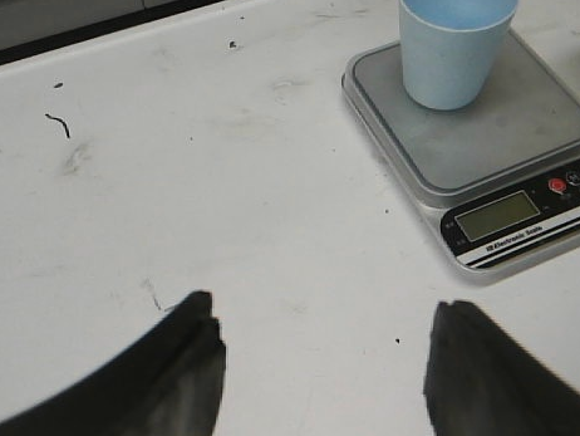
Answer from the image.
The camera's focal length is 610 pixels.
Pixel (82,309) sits 16 inches from the camera.
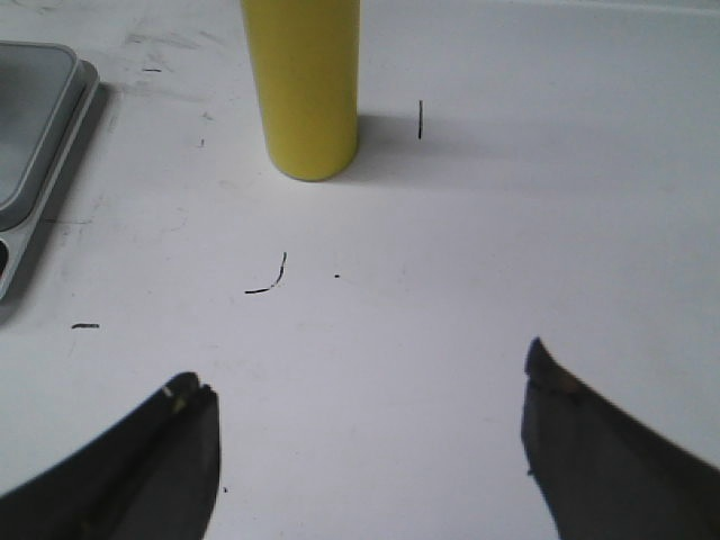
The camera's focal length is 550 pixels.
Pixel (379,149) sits 16 inches from the camera.
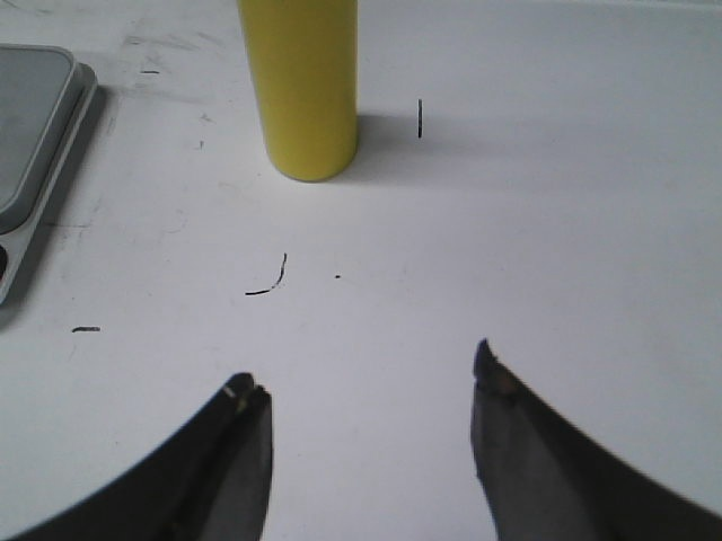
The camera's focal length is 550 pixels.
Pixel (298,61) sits 11 inches from the camera.
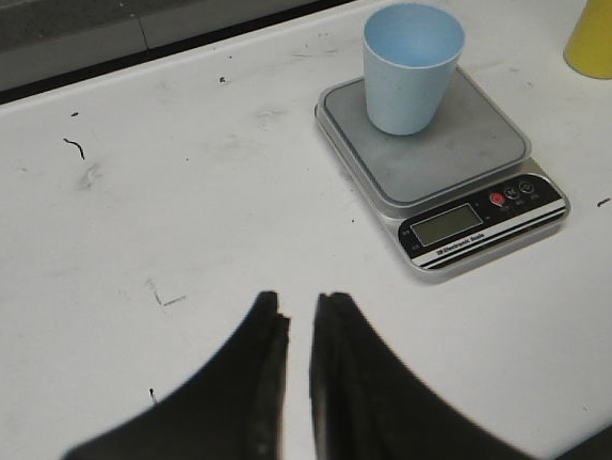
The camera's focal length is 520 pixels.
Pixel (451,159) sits 17 inches from the camera.
